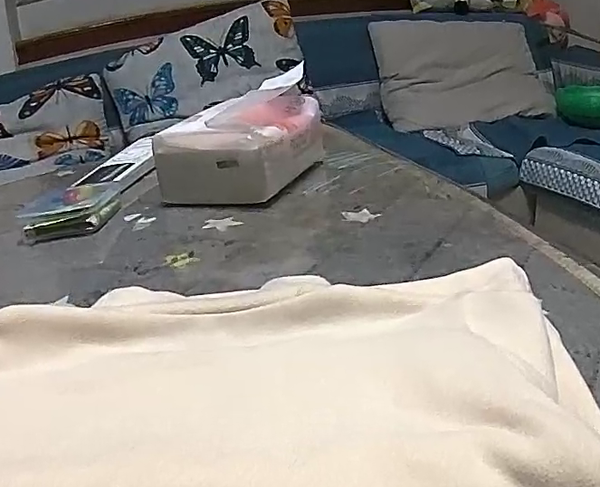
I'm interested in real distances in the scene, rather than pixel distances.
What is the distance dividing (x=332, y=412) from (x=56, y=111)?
190.5 cm

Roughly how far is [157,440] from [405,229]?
0.234 metres

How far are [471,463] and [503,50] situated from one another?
2353mm

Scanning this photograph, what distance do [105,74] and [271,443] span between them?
196.8 cm

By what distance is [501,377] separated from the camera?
189 mm

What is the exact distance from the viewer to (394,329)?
0.245 m

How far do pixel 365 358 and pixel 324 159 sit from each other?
0.348m

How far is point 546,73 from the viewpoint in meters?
2.353

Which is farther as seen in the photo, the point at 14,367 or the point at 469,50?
the point at 469,50

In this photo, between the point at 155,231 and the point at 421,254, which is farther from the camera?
the point at 155,231

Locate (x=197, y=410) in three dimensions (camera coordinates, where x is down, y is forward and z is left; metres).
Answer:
(0.051, 0.201, 0.032)

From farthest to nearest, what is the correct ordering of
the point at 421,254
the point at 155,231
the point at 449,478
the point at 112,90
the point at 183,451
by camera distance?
1. the point at 112,90
2. the point at 155,231
3. the point at 421,254
4. the point at 183,451
5. the point at 449,478

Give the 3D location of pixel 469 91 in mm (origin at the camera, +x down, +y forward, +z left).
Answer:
(-528, 2183, -557)

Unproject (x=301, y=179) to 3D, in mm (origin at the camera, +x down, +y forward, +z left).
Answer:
(-48, 506, -1)

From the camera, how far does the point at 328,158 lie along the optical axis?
1.815 ft

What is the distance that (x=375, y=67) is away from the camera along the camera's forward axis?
7.408 ft

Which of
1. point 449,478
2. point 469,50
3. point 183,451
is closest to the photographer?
point 449,478

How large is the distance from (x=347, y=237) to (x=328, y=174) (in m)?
0.138

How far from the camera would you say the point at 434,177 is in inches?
18.87

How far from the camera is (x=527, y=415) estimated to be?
169mm

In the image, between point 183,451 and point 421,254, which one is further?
point 421,254

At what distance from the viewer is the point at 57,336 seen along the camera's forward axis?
25.8cm

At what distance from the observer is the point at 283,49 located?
6.792 feet
